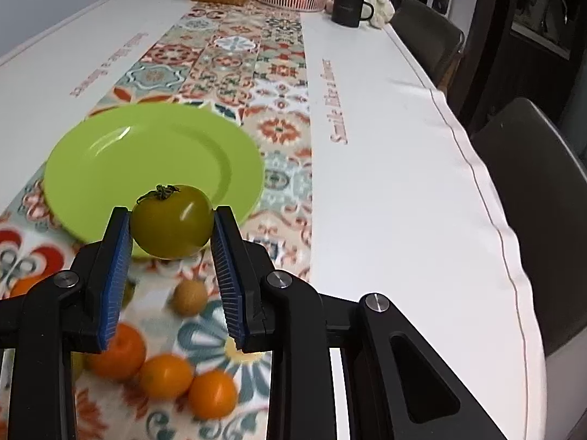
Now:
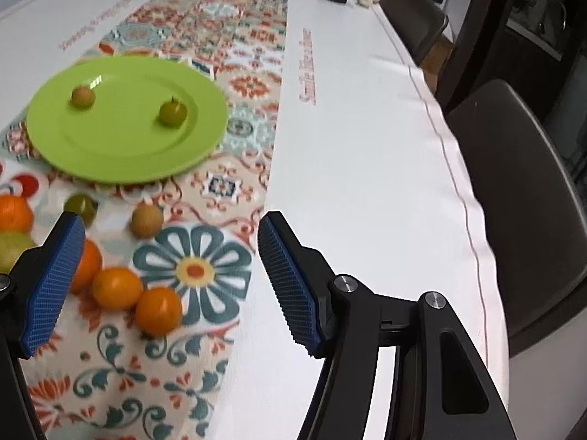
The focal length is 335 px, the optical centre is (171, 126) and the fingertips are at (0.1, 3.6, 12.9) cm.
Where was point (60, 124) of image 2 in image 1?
[81, 186]
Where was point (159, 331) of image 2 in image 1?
[213, 414]
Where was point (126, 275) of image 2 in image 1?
[173, 362]
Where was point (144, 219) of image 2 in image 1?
[189, 297]
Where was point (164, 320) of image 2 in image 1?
[221, 406]
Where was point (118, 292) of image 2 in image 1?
[170, 384]
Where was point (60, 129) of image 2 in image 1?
[82, 192]
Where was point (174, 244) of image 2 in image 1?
[219, 319]
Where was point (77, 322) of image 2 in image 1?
[122, 410]
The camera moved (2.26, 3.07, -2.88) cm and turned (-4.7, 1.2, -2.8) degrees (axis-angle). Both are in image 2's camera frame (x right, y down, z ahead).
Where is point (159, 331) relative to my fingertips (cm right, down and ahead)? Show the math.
Same point in image 1: (213, 414)
Lens distortion: too large to triangulate
Estimated depth: about 18.6 cm
Right of the camera: about -0.8 cm
Down from the camera: about 13.1 cm
Offset = (right, down, depth) - fingertips = (-0.8, 13.1, 18.6) - (0.1, 3.6, 12.9) = (-0.9, 9.5, 5.7) cm
Between the fingers? no
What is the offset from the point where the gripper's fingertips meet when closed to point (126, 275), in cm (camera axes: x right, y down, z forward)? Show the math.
Same point in image 1: (173, 362)
Lens distortion: too large to triangulate
Estimated depth: about 20.2 cm
Right of the camera: about -3.0 cm
Down from the camera: about 9.7 cm
Offset = (right, down, depth) - fingertips = (-3.0, 9.7, 20.2) - (0.1, 3.6, 12.9) = (-3.1, 6.1, 7.3) cm
Between the fingers? no
